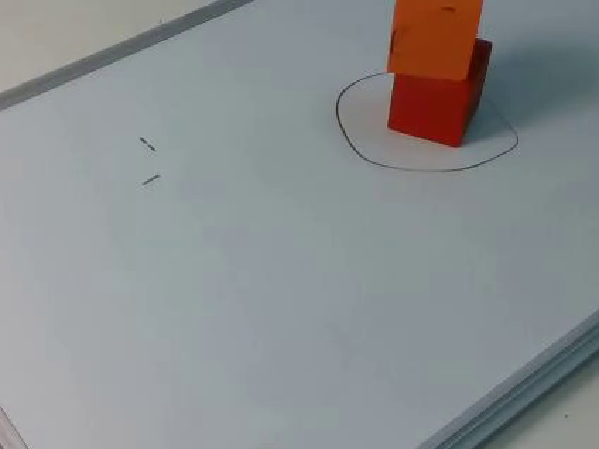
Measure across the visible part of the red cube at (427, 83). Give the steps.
Real size ≈ 5.9 cm
Edge pixels: (394, 76), (480, 95)
Size in pixels = √((480 - 394)² + (95 - 76)²) = 88 px
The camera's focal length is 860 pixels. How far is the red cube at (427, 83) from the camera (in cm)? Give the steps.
Depth = focal length × real size / size in pixels = 860 × 5.9 / 88 = 57.7 cm
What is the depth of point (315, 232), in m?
0.524
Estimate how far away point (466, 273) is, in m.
0.503
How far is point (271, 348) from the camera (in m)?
0.469
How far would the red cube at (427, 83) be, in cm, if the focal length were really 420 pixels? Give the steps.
Depth = focal length × real size / size in pixels = 420 × 5.9 / 88 = 28.2 cm
